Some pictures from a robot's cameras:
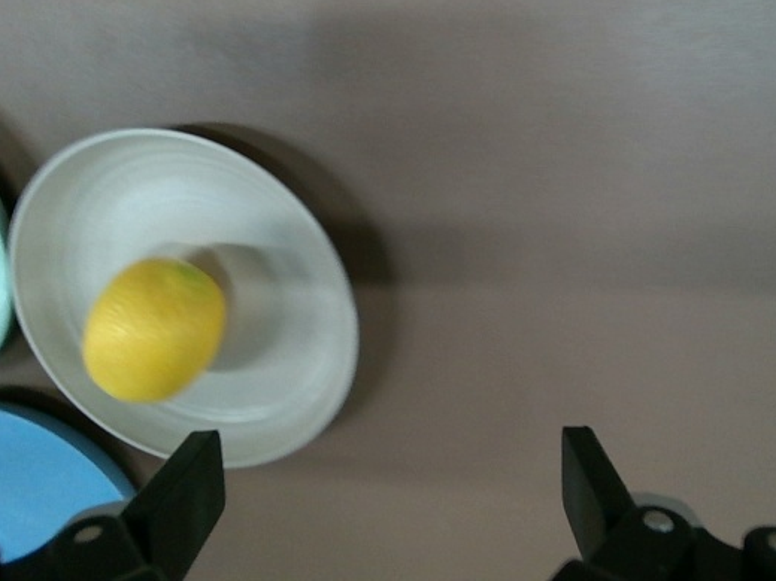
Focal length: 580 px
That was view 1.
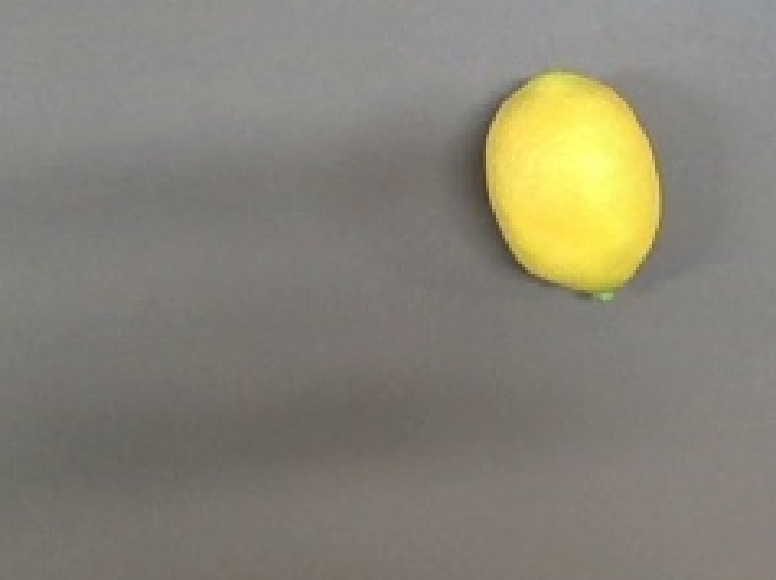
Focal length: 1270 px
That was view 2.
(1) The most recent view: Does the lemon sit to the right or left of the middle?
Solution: right
